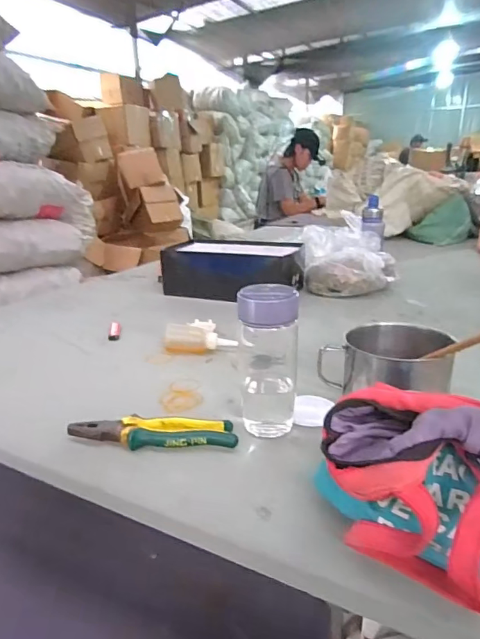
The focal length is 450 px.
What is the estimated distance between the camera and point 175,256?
3.669ft

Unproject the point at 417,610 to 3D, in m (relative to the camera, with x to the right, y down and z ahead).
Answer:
(0.130, 0.213, 0.322)

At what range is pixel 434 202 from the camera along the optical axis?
170.7 cm

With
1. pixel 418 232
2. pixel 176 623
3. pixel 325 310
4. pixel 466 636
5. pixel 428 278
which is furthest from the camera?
pixel 418 232

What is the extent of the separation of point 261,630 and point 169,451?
8.61 inches

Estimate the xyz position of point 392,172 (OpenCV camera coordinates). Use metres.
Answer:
(0.570, -0.547, 1.748)

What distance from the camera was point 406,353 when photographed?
622 mm

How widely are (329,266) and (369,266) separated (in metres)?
0.094

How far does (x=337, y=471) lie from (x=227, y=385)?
0.330 m

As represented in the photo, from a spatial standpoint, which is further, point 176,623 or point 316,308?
point 316,308

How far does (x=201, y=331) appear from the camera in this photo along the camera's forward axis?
782mm

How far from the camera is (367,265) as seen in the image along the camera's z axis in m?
1.054

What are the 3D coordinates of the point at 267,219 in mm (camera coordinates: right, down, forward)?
(158, -582, 2687)

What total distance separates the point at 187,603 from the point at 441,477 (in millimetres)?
340

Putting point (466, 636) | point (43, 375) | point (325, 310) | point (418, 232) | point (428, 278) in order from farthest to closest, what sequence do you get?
point (418, 232) → point (428, 278) → point (325, 310) → point (43, 375) → point (466, 636)

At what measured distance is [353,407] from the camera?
0.400 meters

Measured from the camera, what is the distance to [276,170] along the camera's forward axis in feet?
8.621

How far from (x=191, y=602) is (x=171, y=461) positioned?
0.178 metres

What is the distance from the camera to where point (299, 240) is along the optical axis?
123.9cm

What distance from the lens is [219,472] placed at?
0.469m

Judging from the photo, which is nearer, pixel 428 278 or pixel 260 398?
pixel 260 398

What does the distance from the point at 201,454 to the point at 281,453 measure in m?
0.090

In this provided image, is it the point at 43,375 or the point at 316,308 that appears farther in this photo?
the point at 316,308
